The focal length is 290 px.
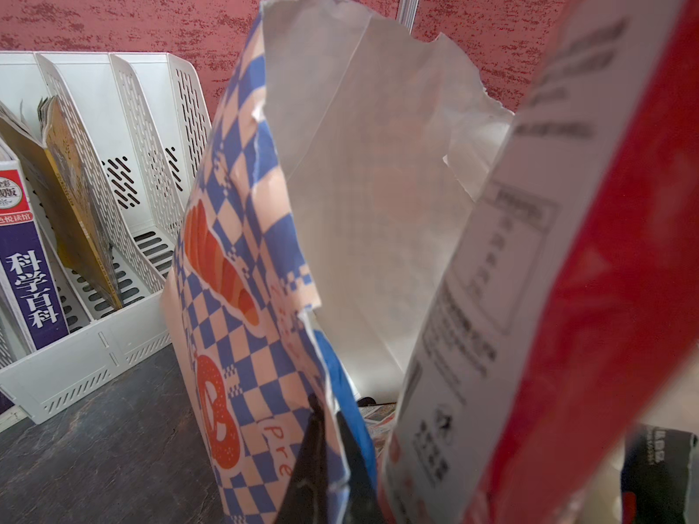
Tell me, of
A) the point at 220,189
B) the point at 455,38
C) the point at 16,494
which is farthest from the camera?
the point at 455,38

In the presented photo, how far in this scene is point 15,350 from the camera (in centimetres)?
31.8

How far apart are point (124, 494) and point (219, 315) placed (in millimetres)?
289

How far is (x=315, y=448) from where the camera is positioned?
0.250 feet

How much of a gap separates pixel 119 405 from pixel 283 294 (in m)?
0.370

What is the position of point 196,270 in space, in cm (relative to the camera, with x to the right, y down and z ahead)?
(-6.6, 0.3, 12.2)

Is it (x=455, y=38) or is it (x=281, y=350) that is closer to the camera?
(x=281, y=350)

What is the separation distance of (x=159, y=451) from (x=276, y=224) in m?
0.345

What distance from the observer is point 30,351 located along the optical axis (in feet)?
0.877

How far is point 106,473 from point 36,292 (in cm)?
17.8

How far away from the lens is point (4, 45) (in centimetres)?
32.0

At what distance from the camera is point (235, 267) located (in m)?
0.103

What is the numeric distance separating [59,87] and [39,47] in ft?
0.260

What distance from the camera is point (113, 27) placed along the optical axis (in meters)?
0.382

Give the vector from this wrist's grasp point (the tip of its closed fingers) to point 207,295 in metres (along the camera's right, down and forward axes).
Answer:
(-0.054, -0.037, 0.026)

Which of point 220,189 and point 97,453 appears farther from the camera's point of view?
point 97,453

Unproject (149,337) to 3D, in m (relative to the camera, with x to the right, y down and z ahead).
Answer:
(-0.252, 0.088, 0.353)

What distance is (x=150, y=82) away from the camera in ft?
1.426

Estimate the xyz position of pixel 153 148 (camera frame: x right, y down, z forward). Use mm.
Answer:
(-294, -159, 418)

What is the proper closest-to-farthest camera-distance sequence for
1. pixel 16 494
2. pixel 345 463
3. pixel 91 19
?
pixel 345 463 < pixel 16 494 < pixel 91 19

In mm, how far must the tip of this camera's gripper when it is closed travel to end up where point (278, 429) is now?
25

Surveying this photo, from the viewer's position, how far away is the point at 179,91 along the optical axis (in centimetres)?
45.1

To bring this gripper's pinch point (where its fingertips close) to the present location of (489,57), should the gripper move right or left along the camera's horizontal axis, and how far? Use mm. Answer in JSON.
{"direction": "right", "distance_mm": 316}

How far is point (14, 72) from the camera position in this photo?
0.318 metres

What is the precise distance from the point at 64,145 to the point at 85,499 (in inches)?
13.88

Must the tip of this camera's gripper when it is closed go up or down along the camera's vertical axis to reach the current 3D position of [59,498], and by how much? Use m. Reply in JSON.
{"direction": "down", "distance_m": 0.156}
